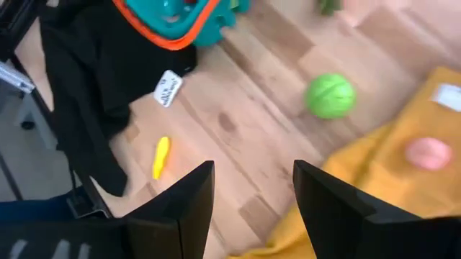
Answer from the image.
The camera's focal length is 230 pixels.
Query: Would it be wrong to say the part of the yellow cloth at (369,164) is in the right half of the picture?
Result: No
Query: From the camera's view, does putting your hand on the right side of the small pink toy fruit at (428,153) and pushing move the small pink toy fruit at (428,153) toward the white tag at (168,85)?
Result: Yes
Query: Which side of the small pink toy fruit at (428,153) needs a block so the white tag at (168,85) can't slide sideways into it, right or left, from the camera's view?
Result: Left
Query: Assuming identical actual sizes, which would cover fewer pixels: the white tag at (168,85) or the small pink toy fruit at (428,153)?
Result: The white tag
